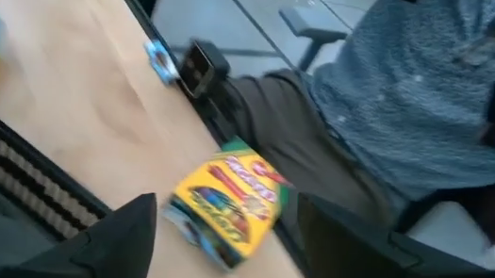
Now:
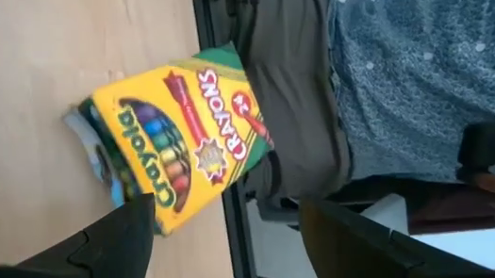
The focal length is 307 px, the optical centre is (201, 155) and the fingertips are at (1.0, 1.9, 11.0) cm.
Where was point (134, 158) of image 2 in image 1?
[209, 218]
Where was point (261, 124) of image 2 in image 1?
[278, 175]
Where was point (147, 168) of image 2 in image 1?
[218, 222]
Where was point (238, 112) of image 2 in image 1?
[259, 173]
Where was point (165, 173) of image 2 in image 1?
[230, 222]
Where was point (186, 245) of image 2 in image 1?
[262, 265]
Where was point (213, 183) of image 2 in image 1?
[263, 219]
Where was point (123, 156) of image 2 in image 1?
[202, 219]
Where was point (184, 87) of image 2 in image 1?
[220, 170]
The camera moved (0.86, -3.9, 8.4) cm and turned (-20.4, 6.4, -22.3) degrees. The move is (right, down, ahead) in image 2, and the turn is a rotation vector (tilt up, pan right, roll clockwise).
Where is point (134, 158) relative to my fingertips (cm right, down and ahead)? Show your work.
Same point in image 1: (209, 218)
Lens distortion: small
Corrected for the turn = (209, 218) rotated by (20.4, -6.4, 22.3) degrees = (172, 102)
Shift in y = 102 - 158 = -56 px
Pixels from centre = 102 - 155 = -53 px
Depth = (focal length × move down - pixels from centre × move ahead) / shift = (307 × (-3.9) - (-53) × 8.4) / (-56) = (-1197.3 - (-445.2)) / (-56) = -752.1 / (-56) = 13.4 cm
Right of the camera = (x - centre x) × depth / focal length = (134 - 201) × 13.4 / 307 = -2.9 cm
Down from the camera = (y - centre y) × depth / focal length = (158 - 155) × 13.4 / 307 = 0.1 cm
From the fingertips = (right, down, depth) - fingertips = (-2.9, 0.1, 13.4) - (1.0, 1.9, 11.0) = (-3.9, -1.8, 2.4) cm
Would the fingertips close on that exact spot? no
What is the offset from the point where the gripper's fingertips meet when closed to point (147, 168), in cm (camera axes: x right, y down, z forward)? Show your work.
Same point in image 1: (218, 222)
Lens distortion: small
Corrected for the turn = (218, 222) rotated by (20.4, -6.4, 22.3) degrees = (179, 109)
Shift in y = 109 - 168 = -59 px
Pixels from centre = 109 - 155 = -46 px
Depth = (focal length × move down - pixels from centre × move ahead) / shift = (307 × (-3.9) - (-46) × 8.4) / (-59) = (-1197.3 - (-386.4)) / (-59) = -810.9 / (-59) = 13.7 cm
Right of the camera = (x - centre x) × depth / focal length = (147 - 201) × 13.7 / 307 = -2.4 cm
Down from the camera = (y - centre y) × depth / focal length = (168 - 155) × 13.7 / 307 = 0.6 cm
From the fingertips = (right, down, depth) - fingertips = (-2.4, 0.6, 13.7) - (1.0, 1.9, 11.0) = (-3.4, -1.3, 2.7) cm
Would the fingertips close on that exact spot? no
